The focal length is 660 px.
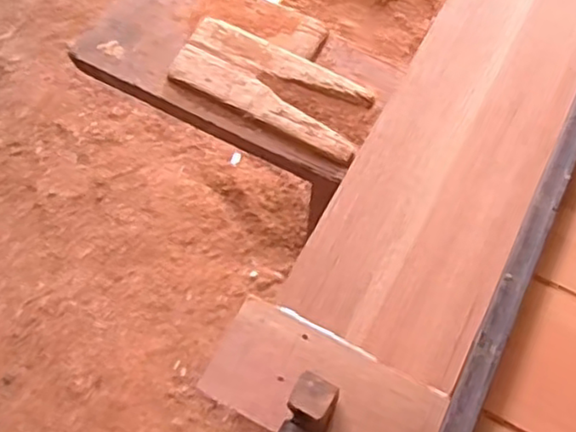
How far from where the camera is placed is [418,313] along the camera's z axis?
68.8 cm

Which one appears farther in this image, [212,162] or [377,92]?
[212,162]

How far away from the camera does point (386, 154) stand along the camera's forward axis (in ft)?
2.458

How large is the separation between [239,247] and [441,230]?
79.0 cm

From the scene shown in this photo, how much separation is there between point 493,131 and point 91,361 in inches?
39.88

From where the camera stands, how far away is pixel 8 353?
57.20 inches

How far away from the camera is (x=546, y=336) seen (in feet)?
2.237

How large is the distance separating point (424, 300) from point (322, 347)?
0.117m

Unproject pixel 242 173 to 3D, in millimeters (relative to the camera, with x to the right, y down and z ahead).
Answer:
(-99, -97, 1526)

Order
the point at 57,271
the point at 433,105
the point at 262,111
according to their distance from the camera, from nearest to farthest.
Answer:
the point at 433,105 < the point at 262,111 < the point at 57,271

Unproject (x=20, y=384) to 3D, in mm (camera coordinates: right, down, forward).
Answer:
(-532, 338, 1428)

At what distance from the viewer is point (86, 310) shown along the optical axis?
1462 mm

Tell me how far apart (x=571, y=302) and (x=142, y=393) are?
3.182 ft

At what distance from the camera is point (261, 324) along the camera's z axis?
0.688 m

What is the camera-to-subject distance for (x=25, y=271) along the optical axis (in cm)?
151.3

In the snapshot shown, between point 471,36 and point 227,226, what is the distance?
0.823 m

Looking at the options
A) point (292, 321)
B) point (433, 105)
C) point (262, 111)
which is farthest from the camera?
point (262, 111)

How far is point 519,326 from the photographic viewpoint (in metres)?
0.696

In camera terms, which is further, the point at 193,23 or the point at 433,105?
the point at 193,23

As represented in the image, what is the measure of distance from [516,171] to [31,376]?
1109mm

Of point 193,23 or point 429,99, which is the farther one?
point 193,23

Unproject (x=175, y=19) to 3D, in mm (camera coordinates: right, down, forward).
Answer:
(-153, -271, 925)

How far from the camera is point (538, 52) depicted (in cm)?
78.3
